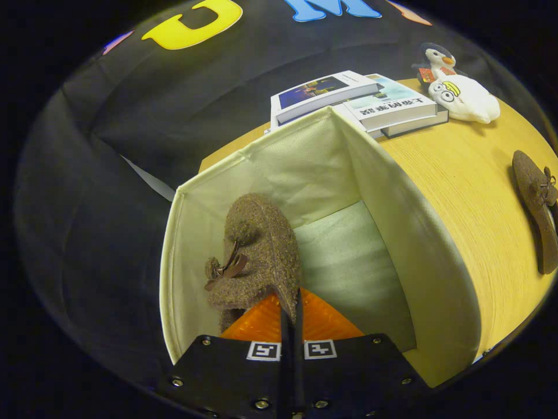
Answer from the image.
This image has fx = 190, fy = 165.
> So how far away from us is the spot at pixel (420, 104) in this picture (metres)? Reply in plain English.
Around 0.212m.
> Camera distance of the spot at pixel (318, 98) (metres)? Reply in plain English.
Looks like 0.304m.
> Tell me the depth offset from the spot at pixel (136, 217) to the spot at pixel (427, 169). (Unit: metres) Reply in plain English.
Approximately -0.320m.
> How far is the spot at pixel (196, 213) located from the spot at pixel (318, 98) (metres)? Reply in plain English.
0.316m
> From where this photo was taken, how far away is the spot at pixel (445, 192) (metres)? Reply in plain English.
0.200m from the camera.
